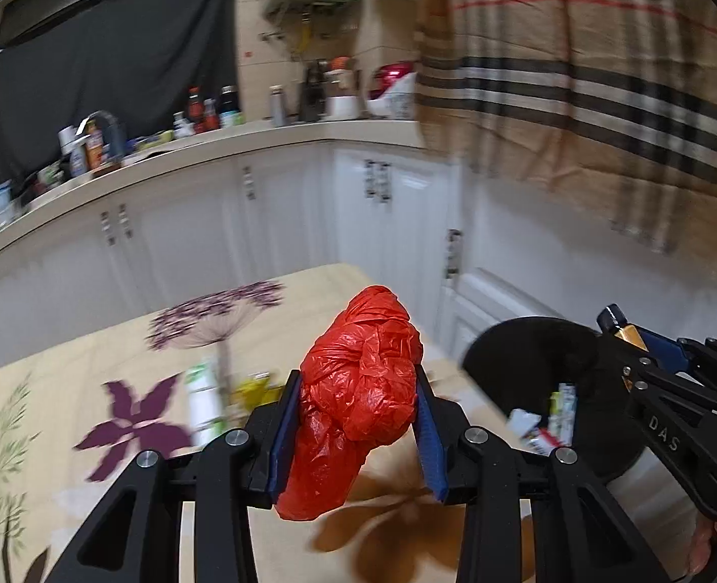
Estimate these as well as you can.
**Question:** I need to know which of the yellow wrapper at (250, 391) and the surface at (390, 509) is farther from the camera.
**Answer:** the yellow wrapper at (250, 391)

**Question:** Work out which of the white-and-green wrapper at (202, 406) and the table at (98, 366) is closer to the camera.
**Answer:** the white-and-green wrapper

**Question:** Compute the depth of the crumpled red plastic bag at (359, 401) in camera coordinates. [centimeters] A rough figure will do.
**Answer:** 10 cm

